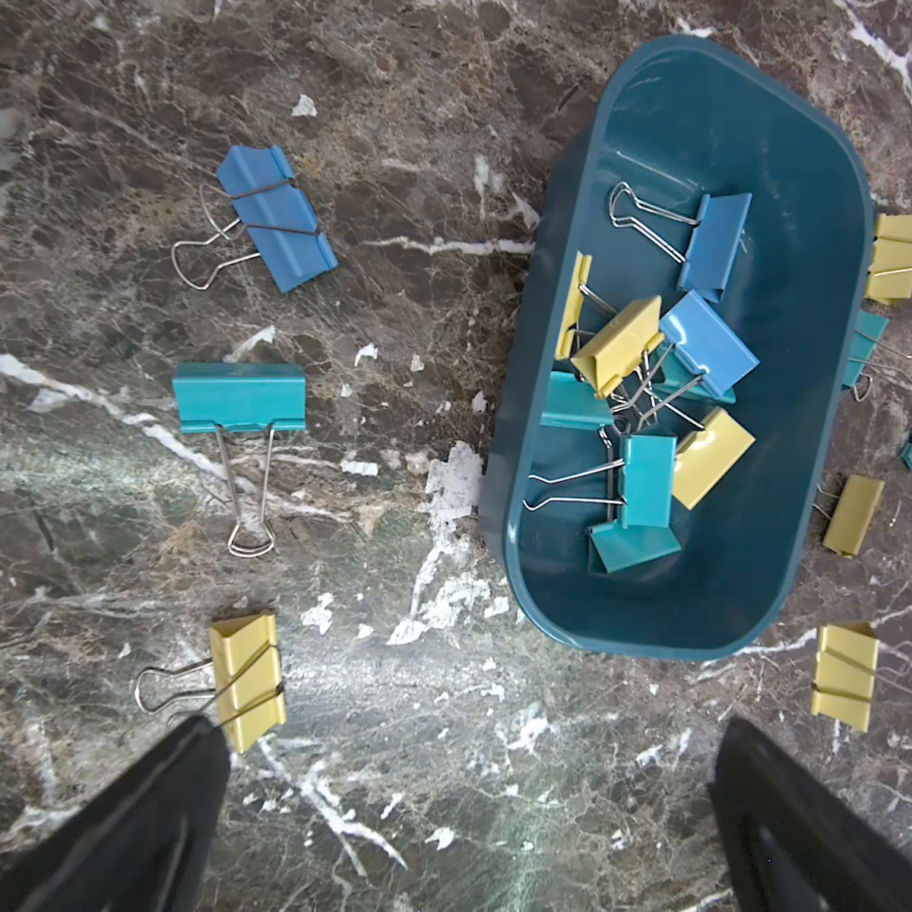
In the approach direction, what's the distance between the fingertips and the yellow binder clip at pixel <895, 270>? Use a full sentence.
Projected onto the approach axis, the distance from the fingertips to the yellow binder clip at pixel <895, 270> comes to 28.3 cm.
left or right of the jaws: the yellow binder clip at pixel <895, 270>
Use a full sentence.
The yellow binder clip at pixel <895, 270> lies to the gripper's right.
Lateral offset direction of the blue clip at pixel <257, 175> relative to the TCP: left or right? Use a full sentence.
From the hand's current position, the blue clip at pixel <257, 175> is to the left.
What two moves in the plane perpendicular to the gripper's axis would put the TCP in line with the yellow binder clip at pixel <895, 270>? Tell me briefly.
Move 27.9 cm to the right and 3.9 cm up.
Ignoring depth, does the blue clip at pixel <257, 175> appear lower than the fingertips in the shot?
No.
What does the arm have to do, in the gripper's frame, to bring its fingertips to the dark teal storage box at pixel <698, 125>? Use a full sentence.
Go 11.3 cm to the right, 11.0 cm up and 22.7 cm forward.
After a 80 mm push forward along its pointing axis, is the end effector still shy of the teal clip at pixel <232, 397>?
yes
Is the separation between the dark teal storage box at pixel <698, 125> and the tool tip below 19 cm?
no
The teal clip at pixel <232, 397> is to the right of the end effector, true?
no
